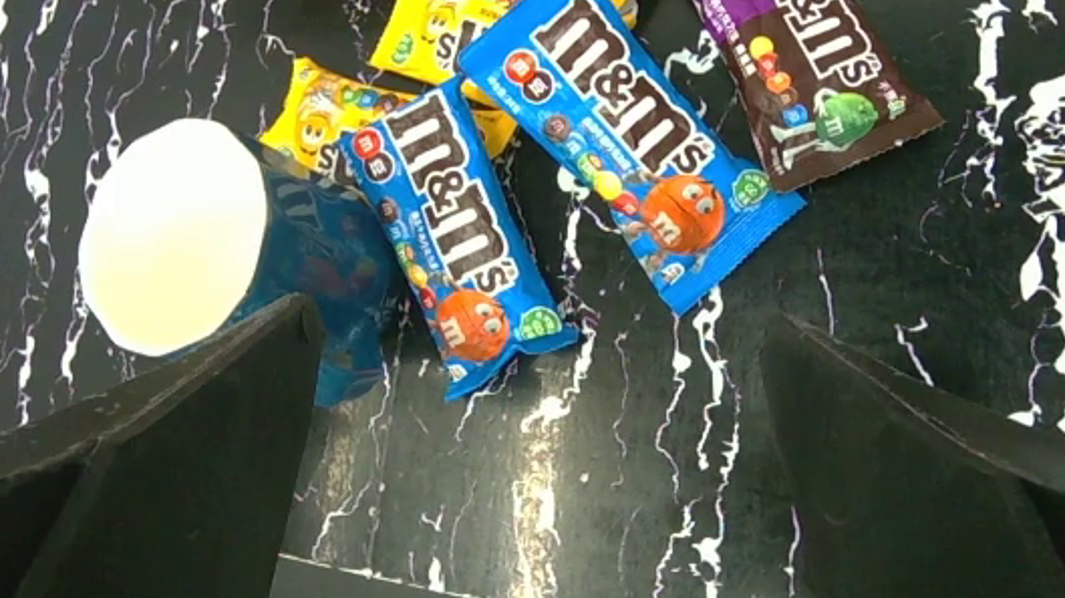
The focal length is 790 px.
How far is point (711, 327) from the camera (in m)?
0.306
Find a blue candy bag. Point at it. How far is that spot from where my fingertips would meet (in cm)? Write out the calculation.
Where the fingertips would meet: pixel (532, 335), depth ≈ 14.9 cm
Blue candy bag: pixel (562, 63), depth ≈ 30.6 cm
Ahead = object depth - fingertip depth = 30.6 - 14.9 = 15.7 cm
Right of the fingertips ≈ 1.0 cm
Down from the fingertips ≈ -8.5 cm
Straight-line distance = sqrt(ahead^2 + right^2 + down^2) = sqrt(15.7^2 + 1.0^2 + (-8.5)^2) = 17.9 cm
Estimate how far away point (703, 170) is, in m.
0.297
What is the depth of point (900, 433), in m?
0.090
